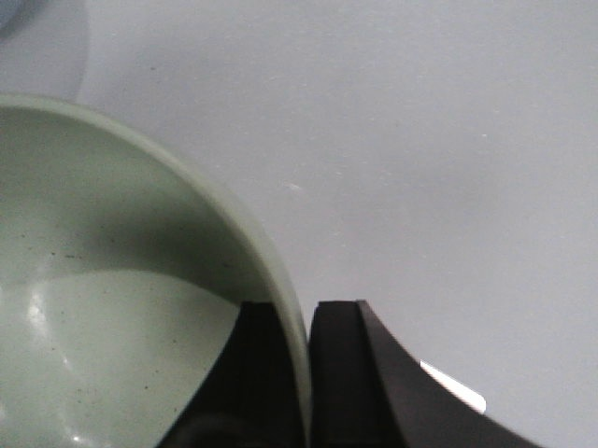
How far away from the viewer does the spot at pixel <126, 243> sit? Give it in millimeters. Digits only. 155
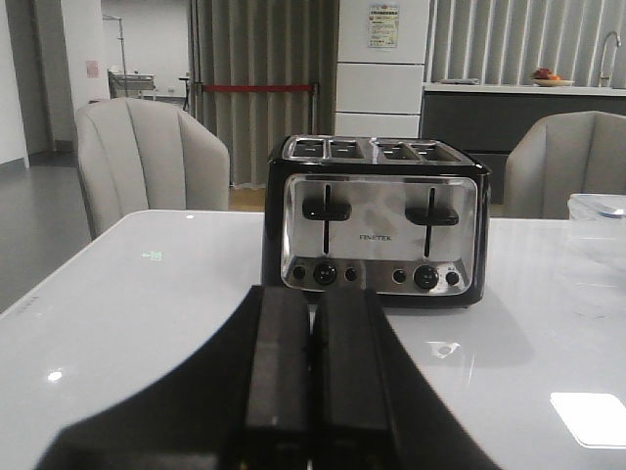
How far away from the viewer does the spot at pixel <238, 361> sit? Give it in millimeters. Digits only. 86
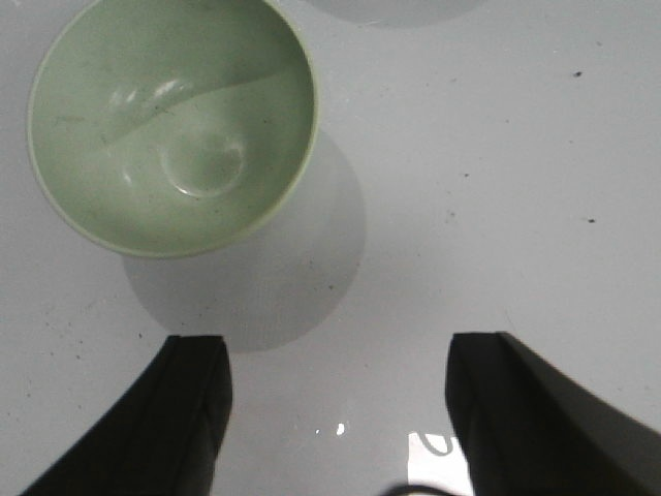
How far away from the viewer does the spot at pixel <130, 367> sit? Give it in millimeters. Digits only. 271
